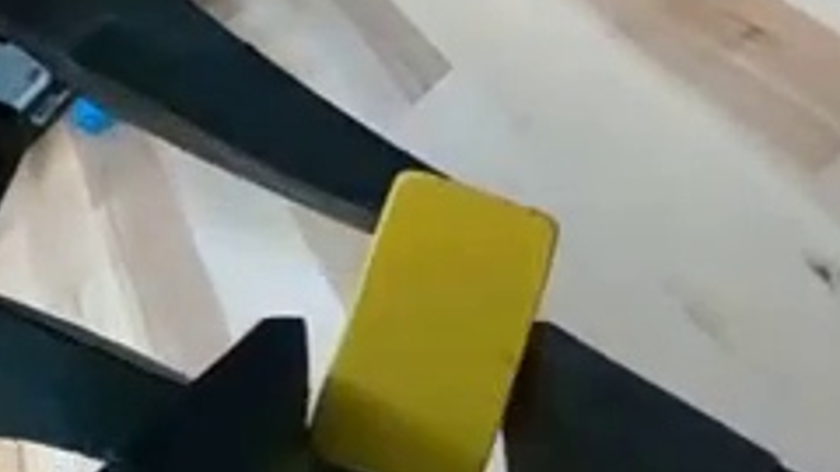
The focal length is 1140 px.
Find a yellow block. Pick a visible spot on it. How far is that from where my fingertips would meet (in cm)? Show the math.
Where the fingertips would meet: at (412, 374), depth ≈ 11.0 cm
Yellow block: at (425, 361), depth ≈ 9.8 cm
Ahead = object depth - fingertip depth = 9.8 - 11.0 = -1.2 cm
Right of the fingertips ≈ 0.0 cm
Down from the fingertips ≈ -0.3 cm
Distance = √(ahead² + right² + down²) = √((-1.2)² + 0.0² + (-0.3)²) = 1.2 cm
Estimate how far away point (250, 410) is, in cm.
8.2
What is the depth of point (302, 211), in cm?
45.6
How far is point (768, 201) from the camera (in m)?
0.322
